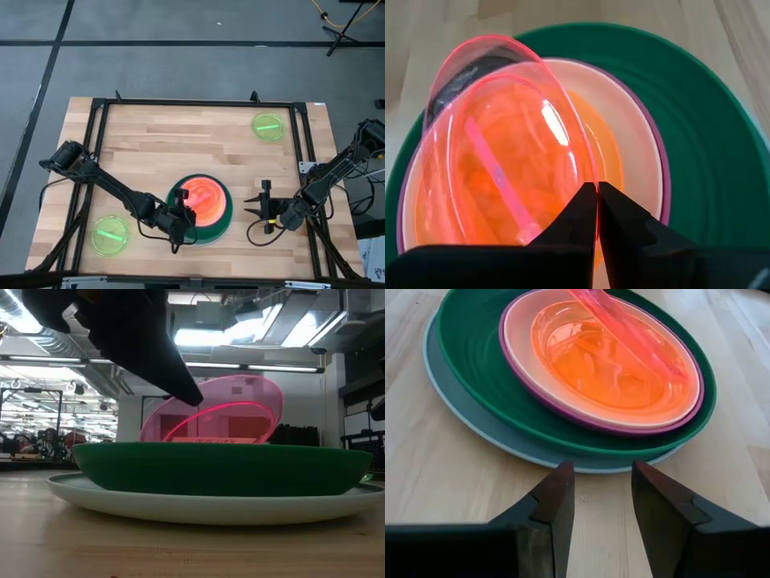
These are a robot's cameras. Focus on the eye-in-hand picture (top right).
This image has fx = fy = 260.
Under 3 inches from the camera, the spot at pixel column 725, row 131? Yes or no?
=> no
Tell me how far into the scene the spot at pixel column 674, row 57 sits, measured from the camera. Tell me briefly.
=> About 7.0 inches.
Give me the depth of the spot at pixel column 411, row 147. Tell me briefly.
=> Looks like 8.1 inches.
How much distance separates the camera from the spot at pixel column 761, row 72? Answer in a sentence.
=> The spot at pixel column 761, row 72 sits about 7.5 inches away.
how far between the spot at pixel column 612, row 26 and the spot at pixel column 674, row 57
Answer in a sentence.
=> It's about 2.0 inches.
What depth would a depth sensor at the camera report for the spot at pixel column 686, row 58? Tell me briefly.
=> Looks like 6.8 inches.
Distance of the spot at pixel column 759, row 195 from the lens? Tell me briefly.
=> Around 5.4 inches.
